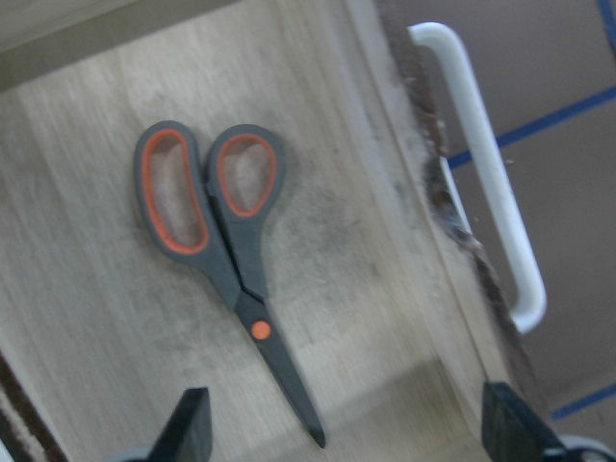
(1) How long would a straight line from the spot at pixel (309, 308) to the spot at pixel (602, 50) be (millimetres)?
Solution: Around 314 mm.
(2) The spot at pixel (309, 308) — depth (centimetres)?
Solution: 25.4 cm.
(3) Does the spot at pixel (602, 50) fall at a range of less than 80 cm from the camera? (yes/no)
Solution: Yes
